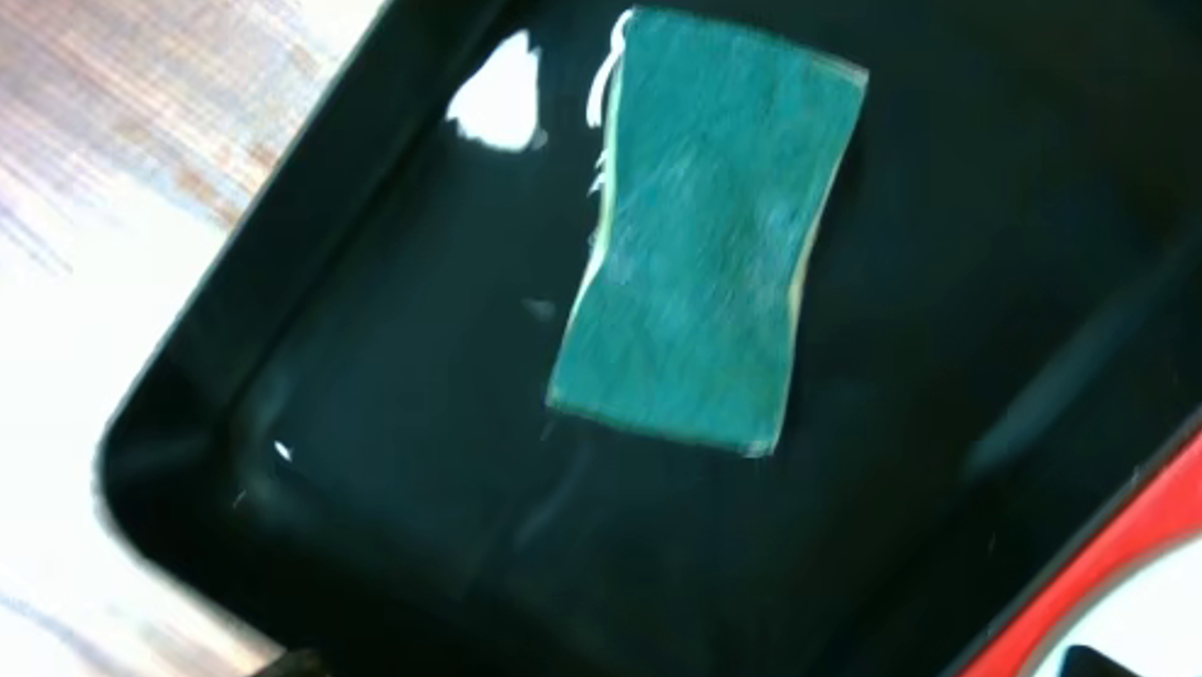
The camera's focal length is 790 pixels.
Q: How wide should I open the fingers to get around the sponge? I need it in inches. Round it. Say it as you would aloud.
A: Two inches
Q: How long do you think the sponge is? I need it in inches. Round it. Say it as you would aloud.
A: Four inches
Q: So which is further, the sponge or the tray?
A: The tray
